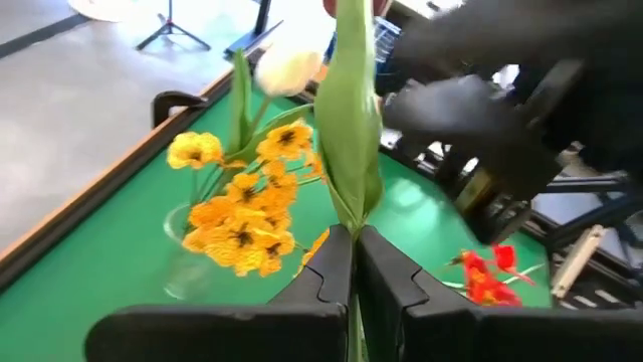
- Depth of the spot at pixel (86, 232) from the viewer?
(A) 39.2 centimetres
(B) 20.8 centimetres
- A
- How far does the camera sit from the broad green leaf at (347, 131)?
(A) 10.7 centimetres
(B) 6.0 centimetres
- A
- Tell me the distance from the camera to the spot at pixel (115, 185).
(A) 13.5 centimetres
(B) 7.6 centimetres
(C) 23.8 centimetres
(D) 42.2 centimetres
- D
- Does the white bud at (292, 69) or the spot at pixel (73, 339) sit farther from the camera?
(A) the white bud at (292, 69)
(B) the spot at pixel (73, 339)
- B
